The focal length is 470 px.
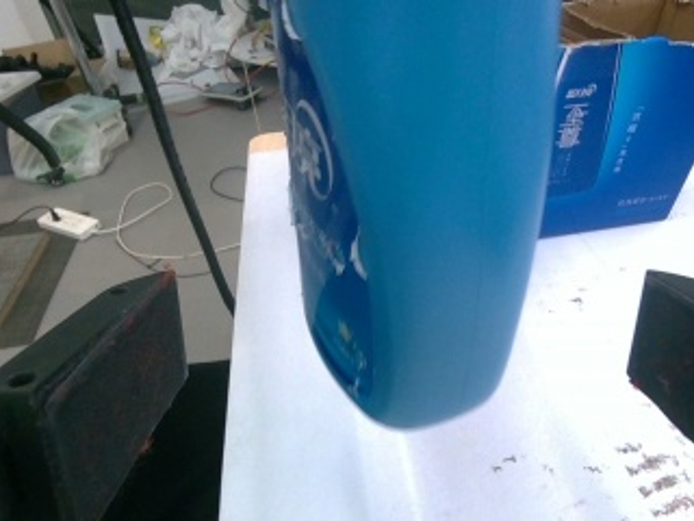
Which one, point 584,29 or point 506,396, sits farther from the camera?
point 584,29

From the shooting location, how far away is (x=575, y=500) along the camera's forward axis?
0.774 feet

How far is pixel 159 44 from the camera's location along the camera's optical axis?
8.566 ft

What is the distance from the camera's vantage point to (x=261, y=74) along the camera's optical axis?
2.584 meters

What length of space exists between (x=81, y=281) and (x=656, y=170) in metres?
1.441

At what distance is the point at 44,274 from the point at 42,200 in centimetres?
47.2

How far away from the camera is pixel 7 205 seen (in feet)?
5.776

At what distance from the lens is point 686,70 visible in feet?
1.059

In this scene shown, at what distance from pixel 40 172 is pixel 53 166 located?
8.2cm

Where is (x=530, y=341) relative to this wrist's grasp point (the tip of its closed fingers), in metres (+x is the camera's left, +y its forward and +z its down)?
(-0.113, 0.207, 0.049)

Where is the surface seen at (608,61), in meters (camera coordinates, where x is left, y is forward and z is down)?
(-0.179, 0.314, -0.136)

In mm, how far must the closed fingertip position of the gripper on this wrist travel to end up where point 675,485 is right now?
226

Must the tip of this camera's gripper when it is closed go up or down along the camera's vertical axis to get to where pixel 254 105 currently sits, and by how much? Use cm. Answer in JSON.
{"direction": "up", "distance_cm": 75.7}

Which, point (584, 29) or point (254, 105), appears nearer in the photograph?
point (584, 29)

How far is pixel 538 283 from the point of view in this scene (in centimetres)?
36.1

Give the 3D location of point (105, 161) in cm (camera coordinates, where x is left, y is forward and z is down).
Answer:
(95.8, 190.2, -39.2)

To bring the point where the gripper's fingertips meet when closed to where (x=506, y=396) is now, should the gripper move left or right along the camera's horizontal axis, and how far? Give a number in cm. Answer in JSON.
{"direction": "right", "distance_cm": 8.6}

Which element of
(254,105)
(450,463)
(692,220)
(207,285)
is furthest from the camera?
(254,105)

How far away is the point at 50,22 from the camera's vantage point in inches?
103.39

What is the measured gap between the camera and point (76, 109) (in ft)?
6.365

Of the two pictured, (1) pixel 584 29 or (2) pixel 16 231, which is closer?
(1) pixel 584 29

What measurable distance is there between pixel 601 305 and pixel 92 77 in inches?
102.30

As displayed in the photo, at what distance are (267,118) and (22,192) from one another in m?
1.026

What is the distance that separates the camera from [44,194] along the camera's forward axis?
1.796 metres

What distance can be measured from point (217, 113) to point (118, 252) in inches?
43.02

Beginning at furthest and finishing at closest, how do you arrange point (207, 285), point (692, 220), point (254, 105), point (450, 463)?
point (254, 105)
point (207, 285)
point (692, 220)
point (450, 463)

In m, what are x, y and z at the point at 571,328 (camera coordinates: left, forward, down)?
(-0.157, 0.323, 0.048)
